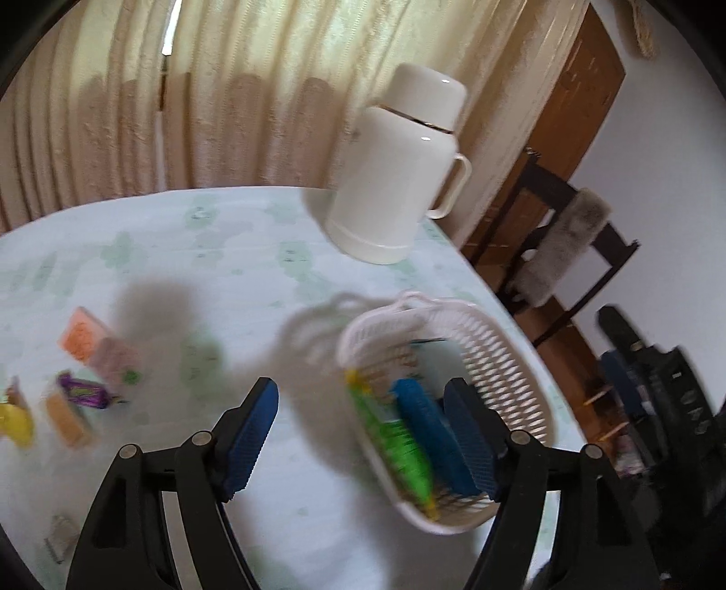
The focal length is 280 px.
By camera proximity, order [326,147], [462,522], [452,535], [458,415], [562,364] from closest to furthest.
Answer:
[458,415]
[462,522]
[452,535]
[326,147]
[562,364]

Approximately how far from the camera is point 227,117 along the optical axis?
574 millimetres

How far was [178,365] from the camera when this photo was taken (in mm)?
193

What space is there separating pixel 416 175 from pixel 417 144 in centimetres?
3.8

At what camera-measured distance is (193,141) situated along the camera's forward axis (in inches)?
20.27

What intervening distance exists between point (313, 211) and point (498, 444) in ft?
1.260

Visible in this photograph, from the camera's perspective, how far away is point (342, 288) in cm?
30.9

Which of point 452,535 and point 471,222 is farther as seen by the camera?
point 471,222

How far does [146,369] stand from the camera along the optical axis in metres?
0.178

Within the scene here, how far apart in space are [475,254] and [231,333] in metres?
0.798

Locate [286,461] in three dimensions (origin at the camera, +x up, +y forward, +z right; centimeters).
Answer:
(-11.2, 17.8, -5.5)

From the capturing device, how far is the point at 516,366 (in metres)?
0.221

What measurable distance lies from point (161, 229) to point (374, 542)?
1.294 ft

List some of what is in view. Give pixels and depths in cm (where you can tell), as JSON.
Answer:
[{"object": "blue packet", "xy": [426, 421], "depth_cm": 16.4}, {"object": "orange packet", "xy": [81, 336]}, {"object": "purple candy", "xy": [85, 390]}, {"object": "white thermos jug", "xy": [399, 173], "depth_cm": 27.2}, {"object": "white slatted basket", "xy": [499, 363], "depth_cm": 23.4}, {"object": "green packet", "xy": [395, 440], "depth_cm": 12.9}]

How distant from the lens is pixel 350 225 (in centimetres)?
32.8

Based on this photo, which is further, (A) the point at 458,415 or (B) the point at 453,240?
(B) the point at 453,240

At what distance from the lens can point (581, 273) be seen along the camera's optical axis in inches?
63.60

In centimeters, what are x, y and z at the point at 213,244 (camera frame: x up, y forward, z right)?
(7.4, 28.7, -17.3)
